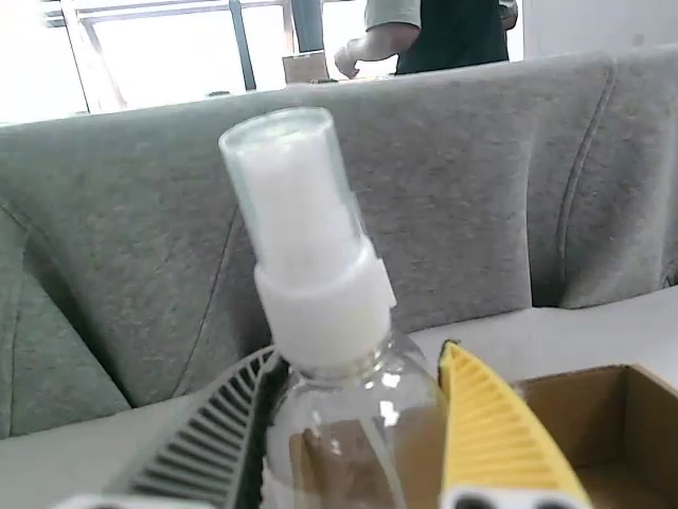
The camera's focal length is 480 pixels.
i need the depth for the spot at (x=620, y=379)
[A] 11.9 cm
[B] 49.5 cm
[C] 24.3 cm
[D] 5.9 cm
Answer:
[C]
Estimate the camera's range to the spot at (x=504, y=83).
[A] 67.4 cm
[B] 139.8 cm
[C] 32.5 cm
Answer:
[C]
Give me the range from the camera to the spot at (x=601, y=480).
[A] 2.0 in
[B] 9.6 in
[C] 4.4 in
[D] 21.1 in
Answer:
[B]
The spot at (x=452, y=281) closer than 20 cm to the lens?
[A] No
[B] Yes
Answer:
[A]
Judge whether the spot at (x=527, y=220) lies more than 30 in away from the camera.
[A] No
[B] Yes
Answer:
[A]
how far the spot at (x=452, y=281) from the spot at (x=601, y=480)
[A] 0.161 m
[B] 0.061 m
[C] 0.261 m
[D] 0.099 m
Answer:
[A]
